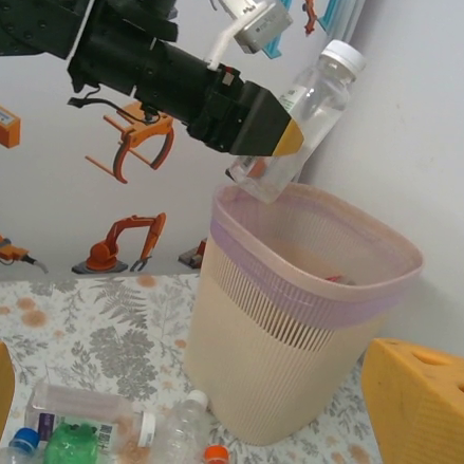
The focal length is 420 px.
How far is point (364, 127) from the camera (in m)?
0.84
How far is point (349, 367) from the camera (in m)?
0.56
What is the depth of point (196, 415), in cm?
54.8
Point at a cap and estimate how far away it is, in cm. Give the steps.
Pixel: (337, 51)
Opposite edges: (328, 45), (364, 68)
Size in pixels = sqrt((364 - 328)^2 + (68 - 45)^2) = 43 px
Actual size ≈ 3.9 cm
Depth = focal length * actual size / size in pixels = 420 * 3.9 / 43 = 38.1 cm
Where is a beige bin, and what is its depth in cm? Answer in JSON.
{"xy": [304, 274], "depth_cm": 43.0}
